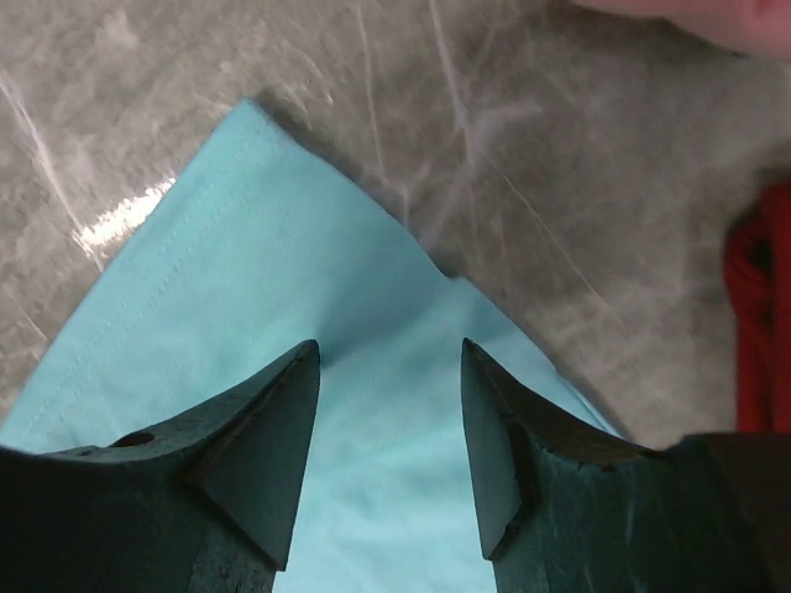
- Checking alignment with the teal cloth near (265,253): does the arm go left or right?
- Left, judging by the image.
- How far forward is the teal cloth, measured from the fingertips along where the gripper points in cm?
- 2.3 cm from the fingertips.
